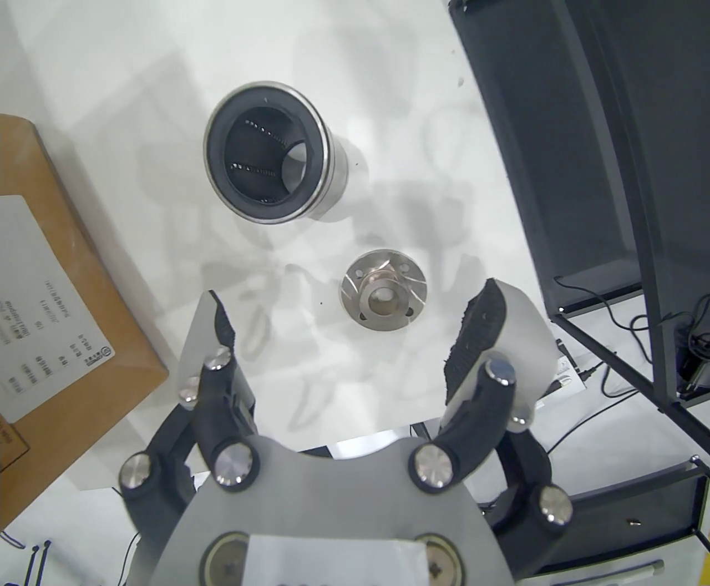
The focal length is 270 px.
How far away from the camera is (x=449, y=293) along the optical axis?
0.173 meters

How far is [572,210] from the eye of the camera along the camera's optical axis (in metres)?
0.599

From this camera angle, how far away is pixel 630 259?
594 mm

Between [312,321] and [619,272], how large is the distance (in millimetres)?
822

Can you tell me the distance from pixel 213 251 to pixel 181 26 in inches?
5.56

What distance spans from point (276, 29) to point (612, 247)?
2.730 feet

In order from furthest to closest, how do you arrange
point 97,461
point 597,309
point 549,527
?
1. point 597,309
2. point 97,461
3. point 549,527

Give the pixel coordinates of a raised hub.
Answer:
(383,297)

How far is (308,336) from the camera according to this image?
200 millimetres

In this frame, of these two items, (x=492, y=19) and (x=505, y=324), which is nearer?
(x=505, y=324)

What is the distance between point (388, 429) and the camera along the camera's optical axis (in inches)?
8.51

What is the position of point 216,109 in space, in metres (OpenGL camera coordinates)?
(-0.048, 0.066, -0.098)

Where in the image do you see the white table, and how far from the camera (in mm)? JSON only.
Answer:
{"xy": [139, 65], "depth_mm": 161}

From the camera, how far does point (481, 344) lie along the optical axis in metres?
0.080

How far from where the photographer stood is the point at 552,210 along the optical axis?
60.9 cm

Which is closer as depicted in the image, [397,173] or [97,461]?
[397,173]

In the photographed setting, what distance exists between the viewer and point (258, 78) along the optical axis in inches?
6.04

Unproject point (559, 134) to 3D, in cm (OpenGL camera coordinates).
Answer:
(49.5, 34.1, -56.5)

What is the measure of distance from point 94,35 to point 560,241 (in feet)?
2.767
